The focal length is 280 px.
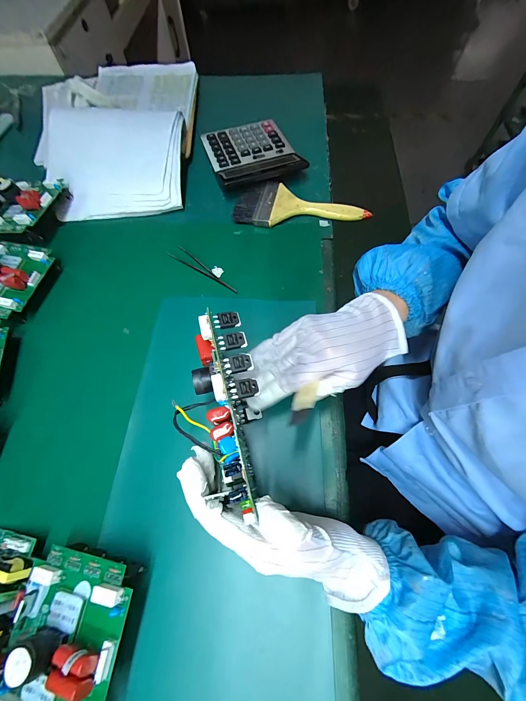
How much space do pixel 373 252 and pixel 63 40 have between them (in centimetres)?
107.3

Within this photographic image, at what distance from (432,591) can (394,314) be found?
22.7cm

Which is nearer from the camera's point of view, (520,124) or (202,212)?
(202,212)

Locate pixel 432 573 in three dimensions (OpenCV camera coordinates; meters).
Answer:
(0.126, 0.166, 0.208)

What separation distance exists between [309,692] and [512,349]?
12.36 inches

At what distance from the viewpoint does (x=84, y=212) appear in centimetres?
46.5

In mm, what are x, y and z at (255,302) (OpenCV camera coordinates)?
(-11, -67, 392)

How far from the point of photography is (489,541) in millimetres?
307

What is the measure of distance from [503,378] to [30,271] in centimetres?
54.2

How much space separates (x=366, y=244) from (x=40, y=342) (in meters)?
1.230

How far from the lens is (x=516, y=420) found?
0.647 ft

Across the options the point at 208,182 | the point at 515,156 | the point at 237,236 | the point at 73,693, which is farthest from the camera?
the point at 208,182

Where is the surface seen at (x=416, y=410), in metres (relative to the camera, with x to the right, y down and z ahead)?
(0.200, 0.078, 0.363)

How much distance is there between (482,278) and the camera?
22.6 cm

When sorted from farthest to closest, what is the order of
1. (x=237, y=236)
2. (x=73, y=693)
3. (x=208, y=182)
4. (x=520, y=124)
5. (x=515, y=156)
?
1. (x=520, y=124)
2. (x=208, y=182)
3. (x=237, y=236)
4. (x=515, y=156)
5. (x=73, y=693)

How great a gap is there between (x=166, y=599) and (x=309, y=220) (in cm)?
50.9

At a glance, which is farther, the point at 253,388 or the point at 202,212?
the point at 202,212

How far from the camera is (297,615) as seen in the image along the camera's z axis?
25.4 cm

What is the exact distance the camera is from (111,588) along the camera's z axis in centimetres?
22.1

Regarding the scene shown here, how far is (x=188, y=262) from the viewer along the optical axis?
0.417 m

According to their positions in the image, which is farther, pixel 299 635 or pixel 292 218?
pixel 292 218

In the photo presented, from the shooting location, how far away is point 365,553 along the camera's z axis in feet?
0.706

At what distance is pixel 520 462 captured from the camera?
0.659 ft
